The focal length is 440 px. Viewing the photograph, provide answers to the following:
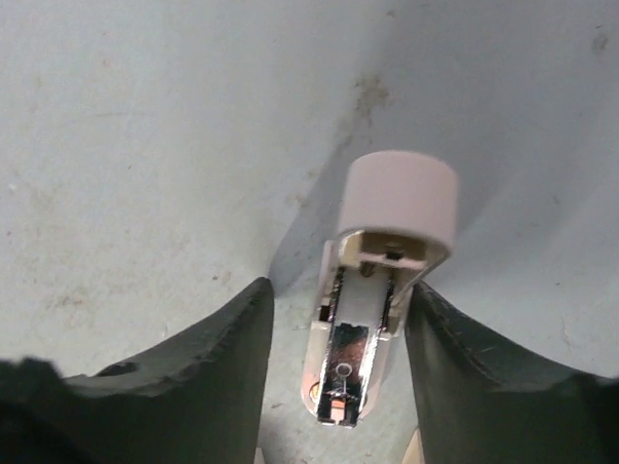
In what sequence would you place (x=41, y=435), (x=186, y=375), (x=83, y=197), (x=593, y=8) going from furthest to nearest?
(x=83, y=197) → (x=593, y=8) → (x=186, y=375) → (x=41, y=435)

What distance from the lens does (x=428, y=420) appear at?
0.105m

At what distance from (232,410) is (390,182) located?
0.195 ft

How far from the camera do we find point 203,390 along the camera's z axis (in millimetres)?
78

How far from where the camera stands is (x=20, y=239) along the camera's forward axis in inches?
6.17

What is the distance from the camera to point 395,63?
13.3 cm

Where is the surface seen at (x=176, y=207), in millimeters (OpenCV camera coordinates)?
(-44, -8, 150)

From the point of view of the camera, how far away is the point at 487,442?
0.063 metres

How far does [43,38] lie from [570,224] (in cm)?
17.7

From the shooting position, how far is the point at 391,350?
0.507 ft

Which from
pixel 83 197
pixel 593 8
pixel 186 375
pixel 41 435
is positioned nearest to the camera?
pixel 41 435

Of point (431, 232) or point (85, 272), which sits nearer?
point (431, 232)

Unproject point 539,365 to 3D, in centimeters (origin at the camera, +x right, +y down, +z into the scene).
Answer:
(3.9, 2.3, 7.3)

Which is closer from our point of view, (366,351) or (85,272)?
(366,351)

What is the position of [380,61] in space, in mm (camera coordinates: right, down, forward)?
(22, -52, 134)

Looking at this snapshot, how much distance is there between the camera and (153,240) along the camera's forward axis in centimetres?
15.3

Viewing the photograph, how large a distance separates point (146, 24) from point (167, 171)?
0.147 ft

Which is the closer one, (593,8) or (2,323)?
(593,8)

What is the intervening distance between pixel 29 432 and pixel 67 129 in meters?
0.128

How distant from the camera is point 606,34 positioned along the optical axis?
0.126 meters

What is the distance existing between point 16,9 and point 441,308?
0.501 ft

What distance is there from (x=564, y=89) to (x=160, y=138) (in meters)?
0.128

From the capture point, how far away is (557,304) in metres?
0.146
